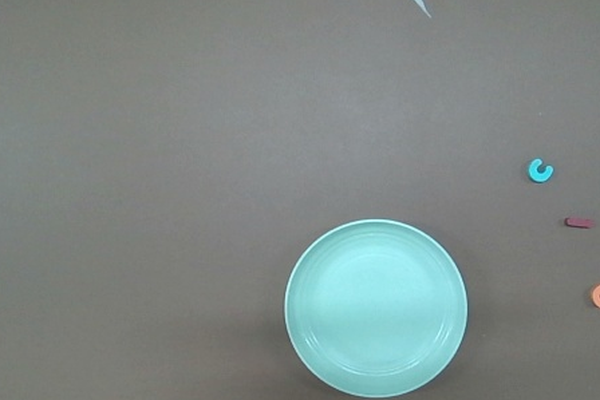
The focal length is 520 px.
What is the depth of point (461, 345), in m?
0.587
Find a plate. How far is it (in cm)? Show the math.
Position in the image: (377, 301)
Opposite edges: (285, 308), (466, 308)
Apparent span = 466 − 285 = 181 px
Real span ≈ 19.6 cm
Distance from the camera = focal length × real span / apparent span = 520 × 19.6 / 181 = 56.3 cm
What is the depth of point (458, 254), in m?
0.573
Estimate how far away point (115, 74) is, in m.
0.568
